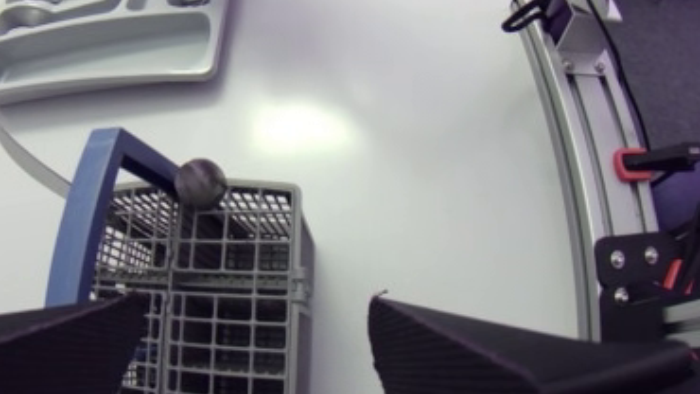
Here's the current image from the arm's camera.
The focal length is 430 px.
(1) Can you tell how far the point at [163, 137] is from the camera?
Solution: 15.4 inches.
(2) is the point at [241, 158] closer than 30 inches to the camera
Solution: Yes.
(3) In this photo, does the point at [250, 31] lie less than 9.6 inches from the point the shot was taken from?
Solution: No.
(4) What is the Euclidean distance between the point at [163, 137] and the point at [294, 232]?
Solution: 9.2 inches.
